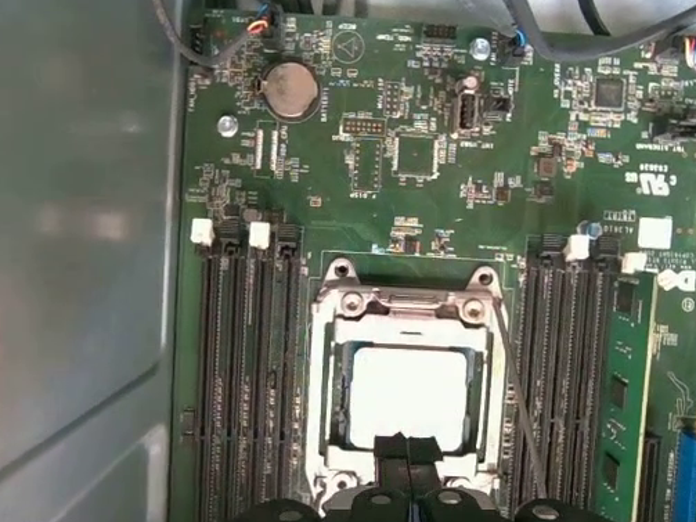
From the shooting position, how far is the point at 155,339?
204 mm

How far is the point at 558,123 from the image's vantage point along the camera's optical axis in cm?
20.9

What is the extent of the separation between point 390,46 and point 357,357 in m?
0.120

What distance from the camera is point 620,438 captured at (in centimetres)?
19.5

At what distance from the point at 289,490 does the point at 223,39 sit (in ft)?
0.586

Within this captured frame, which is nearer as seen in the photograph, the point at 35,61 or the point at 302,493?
the point at 35,61

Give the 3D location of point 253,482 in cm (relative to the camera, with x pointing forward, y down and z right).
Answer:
(22.0, 8.8, -3.7)

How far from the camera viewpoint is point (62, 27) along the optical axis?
13.1 centimetres

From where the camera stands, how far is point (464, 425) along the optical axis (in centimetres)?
21.3

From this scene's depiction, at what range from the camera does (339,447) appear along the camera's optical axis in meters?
0.213

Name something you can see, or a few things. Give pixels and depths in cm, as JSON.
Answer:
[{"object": "cpu", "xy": [410, 396], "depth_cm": 20.9}, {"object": "socket", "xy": [325, 327], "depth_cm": 21.4}]

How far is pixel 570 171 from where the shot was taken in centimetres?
21.0

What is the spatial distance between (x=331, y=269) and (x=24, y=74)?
122mm

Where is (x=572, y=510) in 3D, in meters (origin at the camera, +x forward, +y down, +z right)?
(0.108, 0.050, 0.045)

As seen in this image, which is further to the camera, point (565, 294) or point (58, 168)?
point (565, 294)

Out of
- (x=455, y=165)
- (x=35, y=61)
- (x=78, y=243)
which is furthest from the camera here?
(x=455, y=165)

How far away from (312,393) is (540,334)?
3.65 inches

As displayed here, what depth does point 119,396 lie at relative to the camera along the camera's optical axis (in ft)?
0.578
